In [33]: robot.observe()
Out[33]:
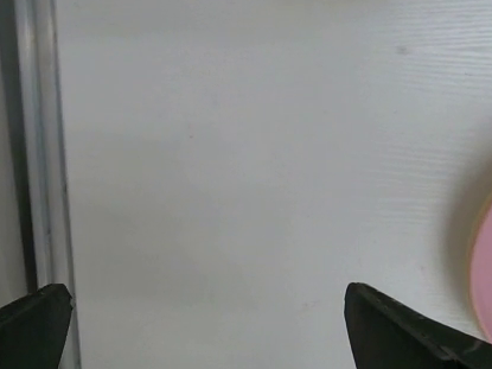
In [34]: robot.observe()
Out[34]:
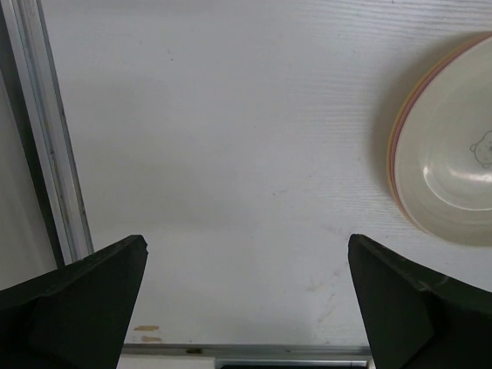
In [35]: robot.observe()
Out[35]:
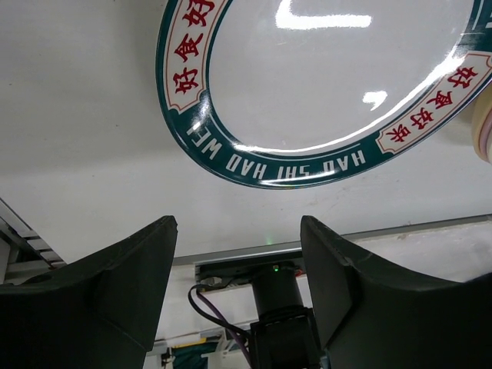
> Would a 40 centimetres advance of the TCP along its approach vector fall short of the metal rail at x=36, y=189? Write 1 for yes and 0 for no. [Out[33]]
0
